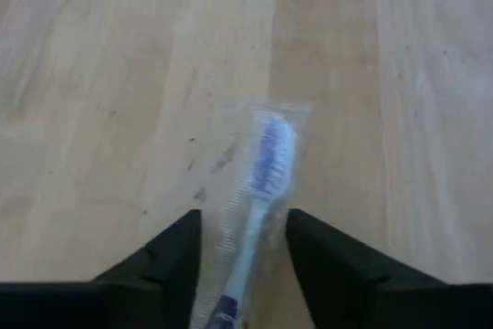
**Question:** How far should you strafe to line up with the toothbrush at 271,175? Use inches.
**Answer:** Should be 0.4 inches to the right.

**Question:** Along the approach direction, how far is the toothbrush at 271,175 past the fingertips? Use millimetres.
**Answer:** 7 millimetres more.

